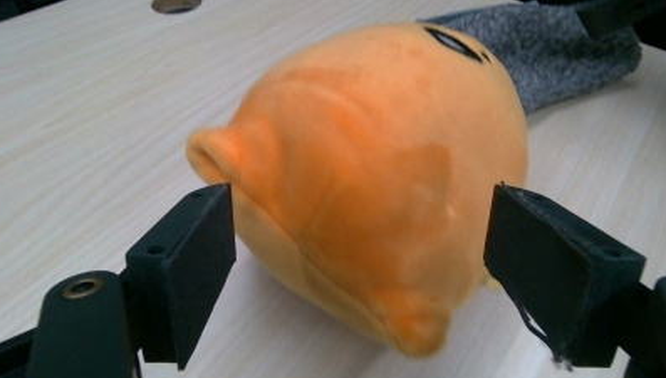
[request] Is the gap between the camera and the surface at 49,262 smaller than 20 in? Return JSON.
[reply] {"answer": true}
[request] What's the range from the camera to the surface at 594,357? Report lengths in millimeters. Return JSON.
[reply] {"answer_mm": 70}
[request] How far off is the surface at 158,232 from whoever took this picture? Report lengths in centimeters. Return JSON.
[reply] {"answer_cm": 7.4}
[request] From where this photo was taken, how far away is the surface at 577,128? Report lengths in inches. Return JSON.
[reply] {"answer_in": 10.5}
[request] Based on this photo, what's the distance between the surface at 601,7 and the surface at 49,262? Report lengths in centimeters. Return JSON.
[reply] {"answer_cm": 35.1}
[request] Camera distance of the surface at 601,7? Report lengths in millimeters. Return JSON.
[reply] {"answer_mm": 224}
